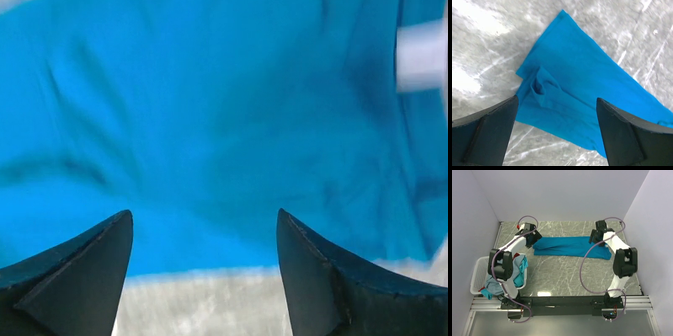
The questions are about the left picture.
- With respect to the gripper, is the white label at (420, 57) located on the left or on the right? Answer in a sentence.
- Relative to the gripper, the white label at (420, 57) is on the right.
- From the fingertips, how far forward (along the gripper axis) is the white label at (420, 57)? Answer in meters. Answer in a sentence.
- Ignoring sideways offset, the white label at (420, 57) is ahead of the fingertips along the gripper's pointing direction by 0.09 meters.
